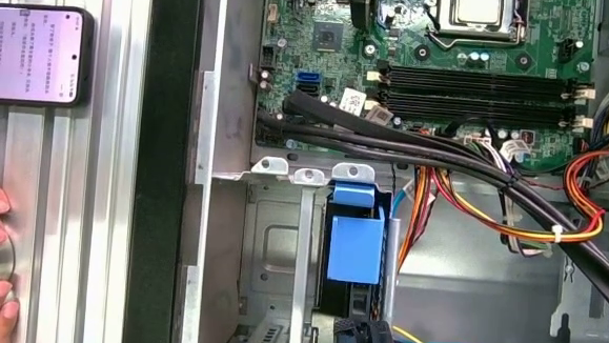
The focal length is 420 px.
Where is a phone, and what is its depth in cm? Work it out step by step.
Position in the image: (43, 56)
Edge pixels: (47, 5), (47, 105)
Apparent size = 105 − 5 = 100 px
Real size ≈ 8.0 cm
Distance = focal length × real size / apparent size = 420 × 8.0 / 100 = 33.6 cm
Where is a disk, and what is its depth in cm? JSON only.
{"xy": [357, 240], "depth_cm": 16.9}
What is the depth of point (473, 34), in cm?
30.4
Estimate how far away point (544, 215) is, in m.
0.233
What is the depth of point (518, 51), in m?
0.307
